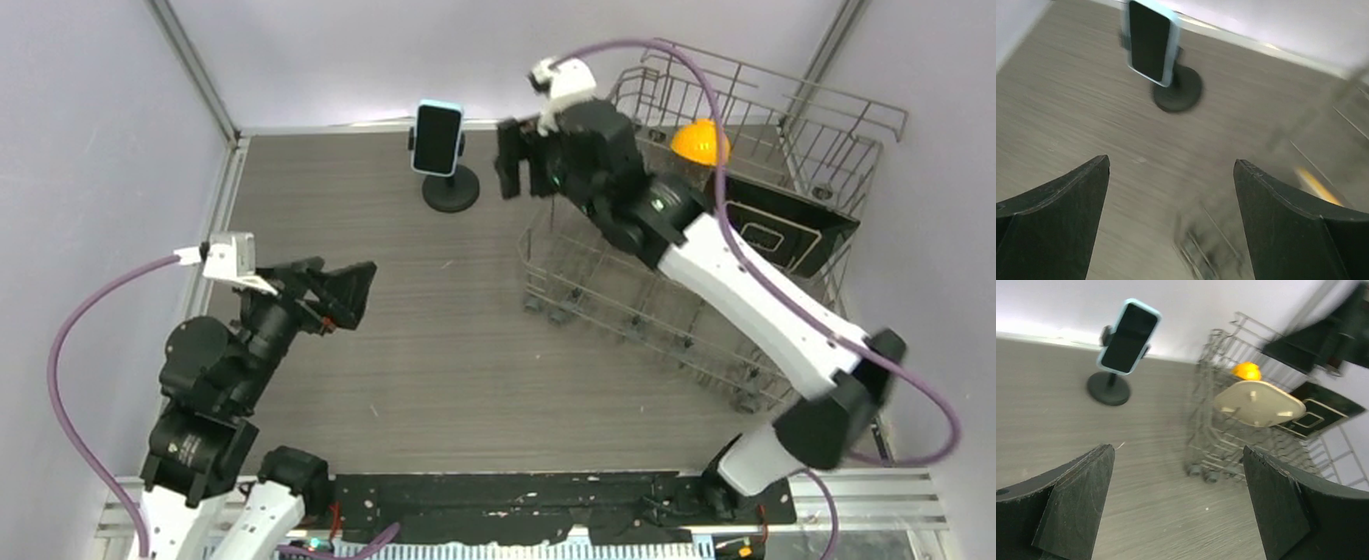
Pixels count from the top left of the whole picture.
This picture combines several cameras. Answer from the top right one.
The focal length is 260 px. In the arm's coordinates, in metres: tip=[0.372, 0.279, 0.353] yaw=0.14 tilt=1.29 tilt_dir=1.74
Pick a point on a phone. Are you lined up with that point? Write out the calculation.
Phone: pixel (1150, 39)
Going straight down, the gripper lands at: (1192, 218)
Error right in the image ≈ -0.048 m
Error up in the image ≈ 0.234 m
Image right, in the arm's axes = (cos(yaw), sin(yaw)) = (cos(0.14), sin(0.14)) = (0.990, 0.140)
Image up, in the arm's axes = (-sin(yaw), cos(yaw)) = (-0.140, 0.990)
Move = error right × image right + error up × image up = -0.048 × (0.990, 0.140) + 0.234 × (-0.140, 0.990) = (-0.080, 0.225) m
New position = tip + move = (0.372, 0.279) + (-0.080, 0.225) = (0.292, 0.504) m
Length of the move = √((-0.080)² + 0.225²) = 0.239 m
Lined up (within 0.02 m)? 0.239 ≥ 0.02, so no
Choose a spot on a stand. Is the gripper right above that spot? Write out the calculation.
Stand: pixel (1178, 89)
Going straight down, the gripper lands at: (1192, 218)
Error right in the image ≈ -0.021 m
Error up in the image ≈ 0.258 m
Image right, in the arm's axes = (cos(yaw), sin(yaw)) = (cos(0.14), sin(0.14)) = (0.990, 0.140)
Image up, in the arm's axes = (-sin(yaw), cos(yaw)) = (-0.140, 0.990)
Move = error right × image right + error up × image up = -0.021 × (0.990, 0.140) + 0.258 × (-0.140, 0.990) = (-0.057, 0.252) m
New position = tip + move = (0.372, 0.279) + (-0.057, 0.252) = (0.315, 0.531) m
Length of the move = √((-0.057)² + 0.252²) = 0.258 m
Lined up (within 0.02 m)? 0.258 ≥ 0.02, so no
